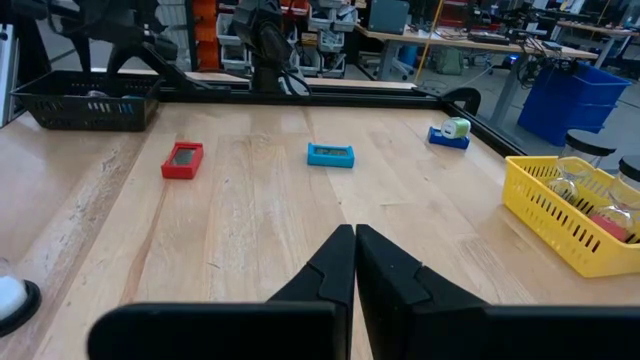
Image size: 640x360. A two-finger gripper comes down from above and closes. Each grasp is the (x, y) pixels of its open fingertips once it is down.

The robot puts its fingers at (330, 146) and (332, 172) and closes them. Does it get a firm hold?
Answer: Yes

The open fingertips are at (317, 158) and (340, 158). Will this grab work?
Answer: No

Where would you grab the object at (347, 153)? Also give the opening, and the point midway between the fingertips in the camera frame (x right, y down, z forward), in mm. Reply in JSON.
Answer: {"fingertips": [[299, 158], [357, 158]], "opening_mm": 82, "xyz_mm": [10, -30, 447]}

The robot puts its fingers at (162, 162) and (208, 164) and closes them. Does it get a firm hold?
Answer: Yes

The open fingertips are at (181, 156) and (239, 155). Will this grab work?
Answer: No

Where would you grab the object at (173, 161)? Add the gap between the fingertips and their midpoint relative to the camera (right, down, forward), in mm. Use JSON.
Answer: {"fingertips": [[153, 164], [215, 165]], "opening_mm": 72, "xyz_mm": [-168, -19, 396]}

